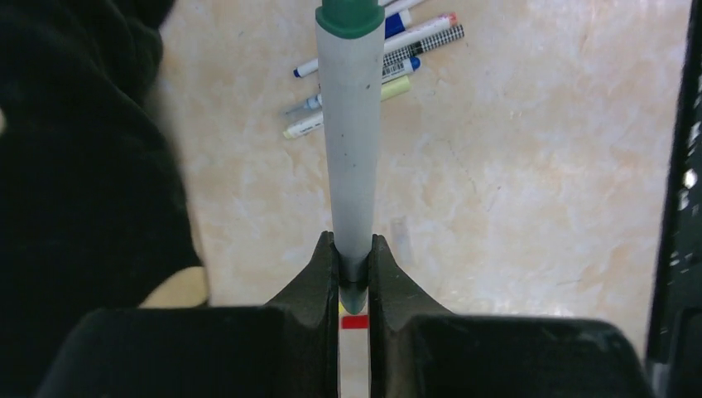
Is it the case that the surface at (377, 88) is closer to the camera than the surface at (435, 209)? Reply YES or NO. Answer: YES
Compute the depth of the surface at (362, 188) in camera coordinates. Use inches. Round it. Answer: roughly 4 in
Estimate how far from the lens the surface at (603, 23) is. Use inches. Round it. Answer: roughly 10 in
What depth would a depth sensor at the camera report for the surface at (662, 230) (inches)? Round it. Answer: roughly 11 in
